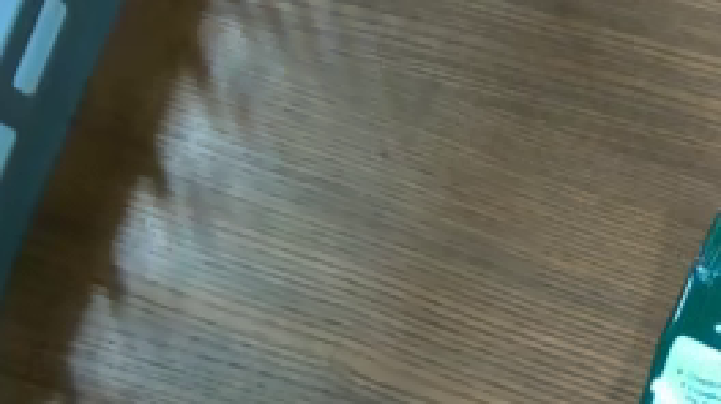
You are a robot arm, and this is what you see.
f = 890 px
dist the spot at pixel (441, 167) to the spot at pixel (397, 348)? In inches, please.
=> Roughly 2.3 in in a straight line.
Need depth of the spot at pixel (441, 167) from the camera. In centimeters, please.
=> 28.9 cm.
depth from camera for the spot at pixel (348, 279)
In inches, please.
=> Depth: 11.3 in.
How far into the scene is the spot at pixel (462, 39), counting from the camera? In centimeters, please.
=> That's 29.5 cm.
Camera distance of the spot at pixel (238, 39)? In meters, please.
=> That's 0.307 m.
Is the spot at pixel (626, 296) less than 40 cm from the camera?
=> yes
